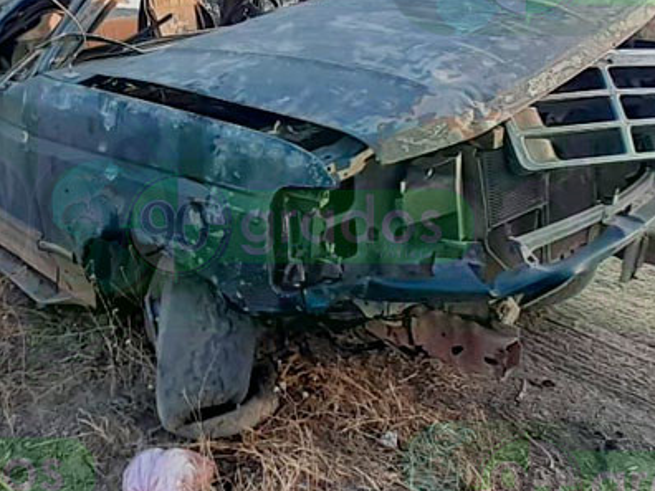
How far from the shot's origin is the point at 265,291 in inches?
82.7

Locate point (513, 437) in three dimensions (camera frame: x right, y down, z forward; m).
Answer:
(0.62, 0.64, 2.69)

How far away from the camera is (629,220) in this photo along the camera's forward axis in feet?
8.22

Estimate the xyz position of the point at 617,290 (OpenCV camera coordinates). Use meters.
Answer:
(1.43, 0.22, 4.03)

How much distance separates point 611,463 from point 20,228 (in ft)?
7.58

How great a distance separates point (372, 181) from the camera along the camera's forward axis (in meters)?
2.10

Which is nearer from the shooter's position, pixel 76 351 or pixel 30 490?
pixel 30 490

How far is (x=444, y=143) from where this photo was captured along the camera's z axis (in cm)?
197

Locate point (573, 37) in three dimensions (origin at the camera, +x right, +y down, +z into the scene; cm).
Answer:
(78, -67, 253)

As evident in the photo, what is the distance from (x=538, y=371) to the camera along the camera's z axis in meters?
3.12

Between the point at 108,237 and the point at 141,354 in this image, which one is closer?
the point at 108,237

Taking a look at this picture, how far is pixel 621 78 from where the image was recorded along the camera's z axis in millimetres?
2907

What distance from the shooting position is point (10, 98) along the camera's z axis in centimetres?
285

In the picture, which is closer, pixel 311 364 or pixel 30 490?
pixel 30 490

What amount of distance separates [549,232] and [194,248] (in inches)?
41.4

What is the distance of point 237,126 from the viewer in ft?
6.83

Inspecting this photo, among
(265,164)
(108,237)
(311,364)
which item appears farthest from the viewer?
(311,364)

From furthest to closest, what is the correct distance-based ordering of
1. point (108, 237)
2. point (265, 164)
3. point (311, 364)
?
point (311, 364)
point (108, 237)
point (265, 164)

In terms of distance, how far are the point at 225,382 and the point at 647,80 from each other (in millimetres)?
1863

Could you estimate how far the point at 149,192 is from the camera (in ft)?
7.41

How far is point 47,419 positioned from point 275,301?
3.59 ft

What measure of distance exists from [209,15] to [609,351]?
2.71 meters

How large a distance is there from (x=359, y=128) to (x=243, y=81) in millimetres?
500
